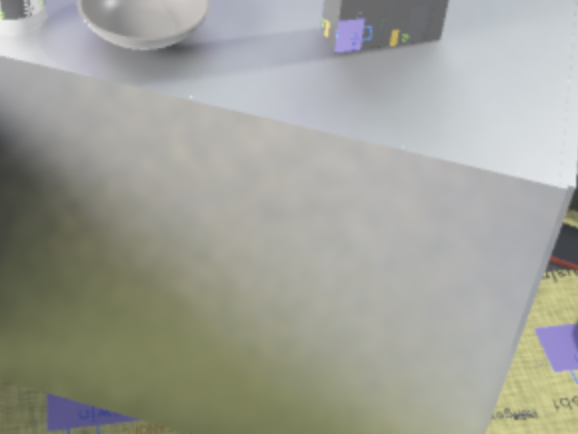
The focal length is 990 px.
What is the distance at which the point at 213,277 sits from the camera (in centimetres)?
87.4

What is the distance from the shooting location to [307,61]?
2.572 feet

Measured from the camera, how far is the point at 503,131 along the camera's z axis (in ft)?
2.428

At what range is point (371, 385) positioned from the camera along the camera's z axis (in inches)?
36.13

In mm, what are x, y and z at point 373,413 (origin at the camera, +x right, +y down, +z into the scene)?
(79, 183, 946)

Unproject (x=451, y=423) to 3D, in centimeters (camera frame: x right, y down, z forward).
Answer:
(14.9, 18.8, 92.4)

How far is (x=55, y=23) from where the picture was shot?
0.795 metres

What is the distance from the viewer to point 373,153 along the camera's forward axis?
0.726 metres

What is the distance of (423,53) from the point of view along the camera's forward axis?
804mm

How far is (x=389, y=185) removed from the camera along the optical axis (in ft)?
2.439

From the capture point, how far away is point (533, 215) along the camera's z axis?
0.726 m
